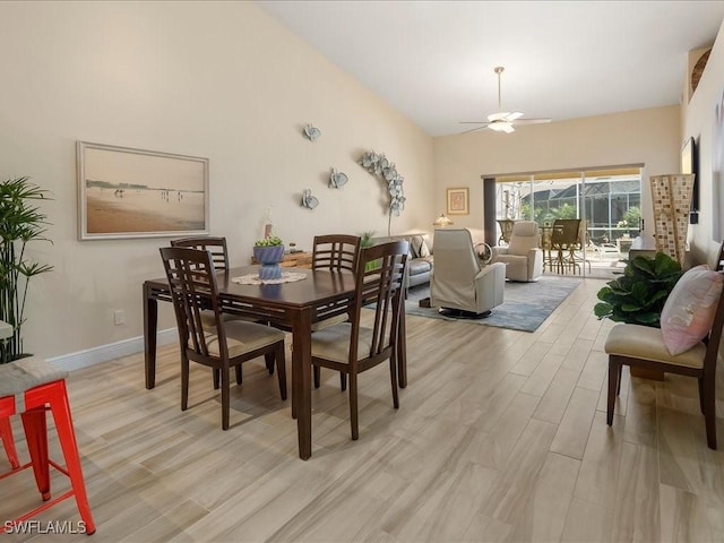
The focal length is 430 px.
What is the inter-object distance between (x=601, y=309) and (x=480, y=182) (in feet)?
19.8

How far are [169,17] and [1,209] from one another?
2.33 m

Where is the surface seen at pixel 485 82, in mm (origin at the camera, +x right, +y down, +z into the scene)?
(1779, -2722, 6230)

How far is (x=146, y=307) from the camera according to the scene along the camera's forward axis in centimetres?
289

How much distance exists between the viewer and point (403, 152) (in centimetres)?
788

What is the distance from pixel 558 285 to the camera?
22.2 ft

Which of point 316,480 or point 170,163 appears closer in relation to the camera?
point 316,480

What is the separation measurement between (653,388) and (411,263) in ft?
13.3

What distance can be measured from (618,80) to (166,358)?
6600 mm

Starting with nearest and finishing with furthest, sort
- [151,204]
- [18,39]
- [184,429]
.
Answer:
[184,429] < [18,39] < [151,204]

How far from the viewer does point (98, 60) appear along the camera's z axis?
3432mm

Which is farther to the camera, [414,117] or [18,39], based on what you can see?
[414,117]

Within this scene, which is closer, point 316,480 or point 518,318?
point 316,480

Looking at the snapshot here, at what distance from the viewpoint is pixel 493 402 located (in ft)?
8.76

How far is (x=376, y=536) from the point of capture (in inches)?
61.3

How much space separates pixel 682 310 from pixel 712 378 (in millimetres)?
336

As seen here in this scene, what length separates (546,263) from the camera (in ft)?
26.8

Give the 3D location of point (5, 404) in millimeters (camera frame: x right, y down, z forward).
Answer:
(-1139, 424, 1384)

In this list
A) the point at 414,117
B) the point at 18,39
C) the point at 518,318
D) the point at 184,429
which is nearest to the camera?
the point at 184,429

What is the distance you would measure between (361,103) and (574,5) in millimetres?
3169

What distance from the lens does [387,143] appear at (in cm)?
737

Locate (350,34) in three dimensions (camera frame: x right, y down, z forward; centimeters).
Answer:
(-14, -286, 524)

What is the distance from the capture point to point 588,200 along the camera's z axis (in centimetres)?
763
